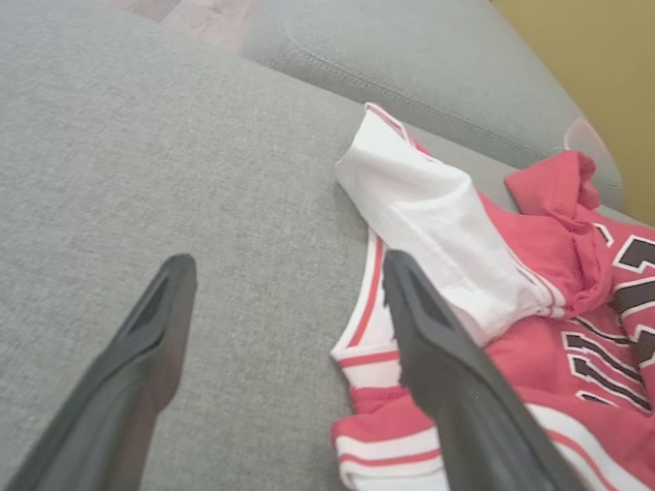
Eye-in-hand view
> Distance of pixel (37, 386) from the lens? Roughly is fine.
about 15 centimeters
> How far from the camera would you say pixel (477, 184) is? Roughly is fine.
about 37 centimeters
> Which object, pixel (434, 127) or pixel (88, 13), has more distance to the camera?
pixel (434, 127)
> i need the depth for pixel (111, 59)
Roughly is fine.
about 29 centimeters
> Taking 200 centimeters as the threshold, is pixel (145, 2) beyond it from the camera? Write 1 for yes and 0 for no.
0
> Give me the range from the camera to pixel (44, 68). Roughly is fine.
about 26 centimeters
